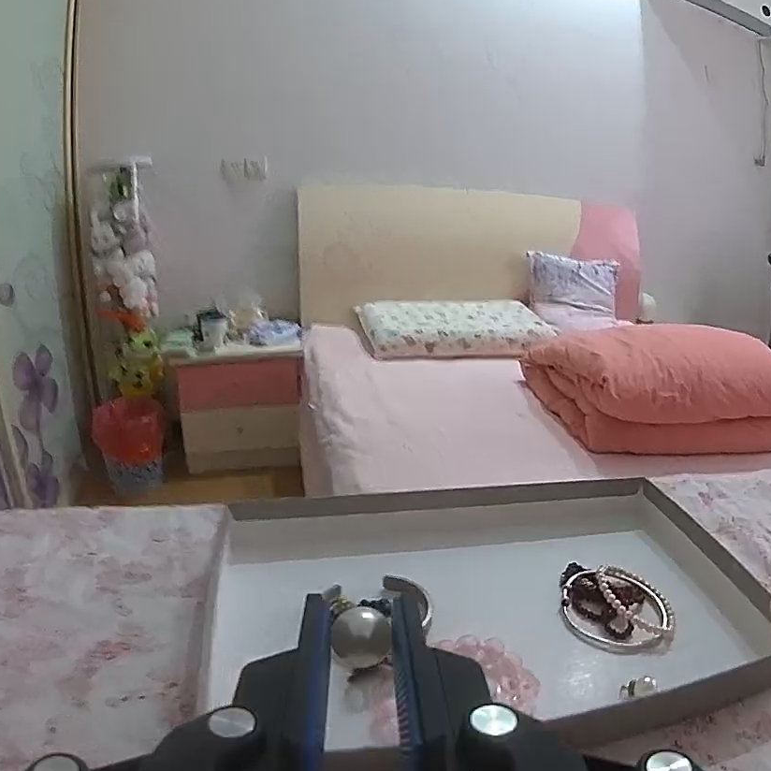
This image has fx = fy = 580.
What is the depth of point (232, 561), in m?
0.376
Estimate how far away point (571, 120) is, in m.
2.033
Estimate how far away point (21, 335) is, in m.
1.532
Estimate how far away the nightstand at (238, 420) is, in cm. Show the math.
True span: about 45.9 cm
Endpoints: (232, 344), (243, 468)
Span in the image = sqrt((243 - 232)^2 + (468 - 344)^2) = 124 px
Distance = focal length * true span / span in the image = 580 * 45.9 / 124 = 214.7 cm
